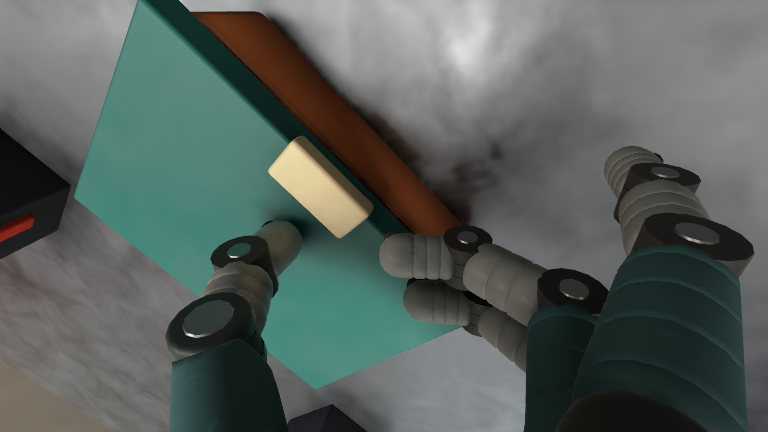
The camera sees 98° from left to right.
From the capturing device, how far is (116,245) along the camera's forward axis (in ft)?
1.057

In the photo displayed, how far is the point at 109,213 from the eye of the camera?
184 mm

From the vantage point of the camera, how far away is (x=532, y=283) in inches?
3.61

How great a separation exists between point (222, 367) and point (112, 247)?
1.090 ft

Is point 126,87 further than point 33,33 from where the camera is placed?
No

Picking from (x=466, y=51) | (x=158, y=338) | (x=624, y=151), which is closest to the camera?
(x=624, y=151)

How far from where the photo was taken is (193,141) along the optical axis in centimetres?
14.3

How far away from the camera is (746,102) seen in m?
0.144

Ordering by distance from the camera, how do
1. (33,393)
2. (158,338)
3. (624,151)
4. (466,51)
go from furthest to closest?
(33,393)
(158,338)
(466,51)
(624,151)

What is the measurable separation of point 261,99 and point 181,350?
0.094 metres

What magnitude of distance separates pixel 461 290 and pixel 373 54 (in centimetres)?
12.7

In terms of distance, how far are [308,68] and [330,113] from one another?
31mm

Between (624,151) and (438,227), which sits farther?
(438,227)

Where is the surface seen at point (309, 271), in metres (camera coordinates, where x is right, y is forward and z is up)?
(-0.037, 0.165, -0.027)

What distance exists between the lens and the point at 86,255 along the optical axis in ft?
1.134

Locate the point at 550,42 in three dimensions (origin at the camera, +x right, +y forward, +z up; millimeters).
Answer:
(75, 151, 78)

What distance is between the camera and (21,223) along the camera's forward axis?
0.269m

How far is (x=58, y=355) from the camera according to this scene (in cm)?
51.3

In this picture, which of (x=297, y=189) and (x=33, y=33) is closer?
(x=297, y=189)

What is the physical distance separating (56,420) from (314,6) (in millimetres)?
3487

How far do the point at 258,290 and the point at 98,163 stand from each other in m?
0.123

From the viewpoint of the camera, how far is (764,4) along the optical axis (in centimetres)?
12.7

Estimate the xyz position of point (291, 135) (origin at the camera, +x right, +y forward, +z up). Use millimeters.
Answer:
(-37, 134, 32)
